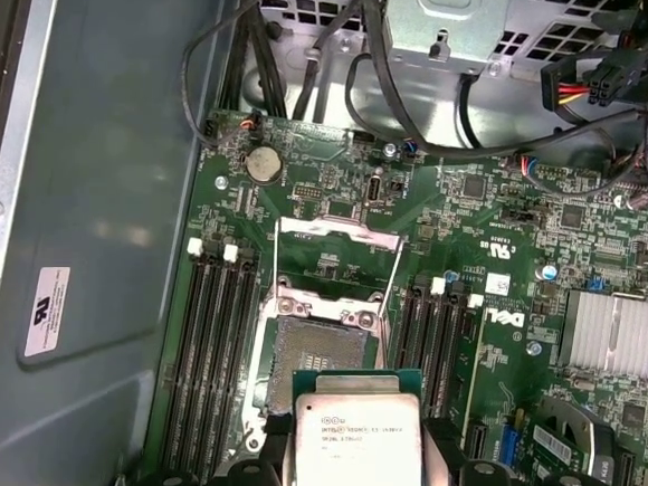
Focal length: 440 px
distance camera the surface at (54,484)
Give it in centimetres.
~17.6 cm.

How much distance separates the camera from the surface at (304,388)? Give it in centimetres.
~15.7 cm.

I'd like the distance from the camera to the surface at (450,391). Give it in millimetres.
~242 mm.

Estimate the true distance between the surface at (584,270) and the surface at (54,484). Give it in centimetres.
~28.5 cm.

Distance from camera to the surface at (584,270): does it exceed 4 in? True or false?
True.

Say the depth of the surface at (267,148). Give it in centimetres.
~25.9 cm.

